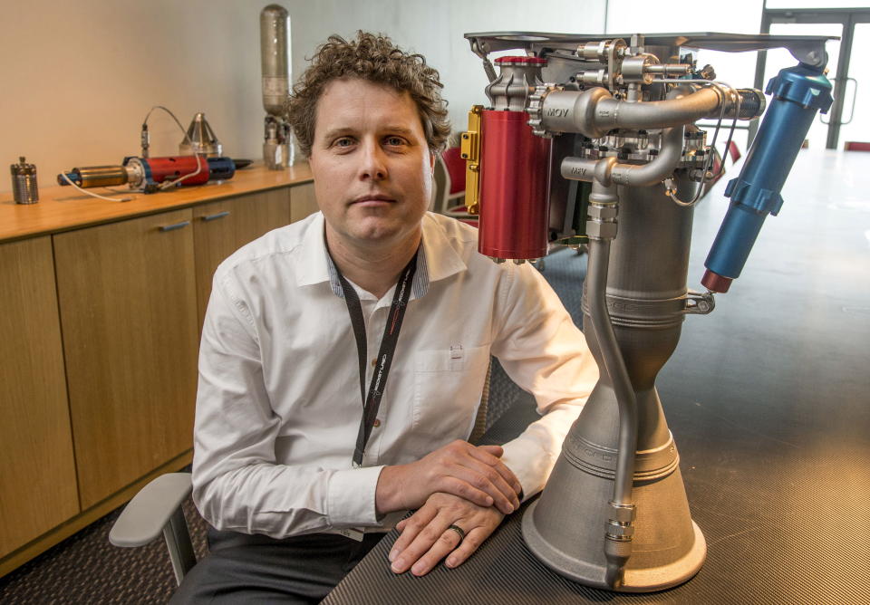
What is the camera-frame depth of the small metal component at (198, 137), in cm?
306.1
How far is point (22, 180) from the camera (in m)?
2.31
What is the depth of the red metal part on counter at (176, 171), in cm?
271.1
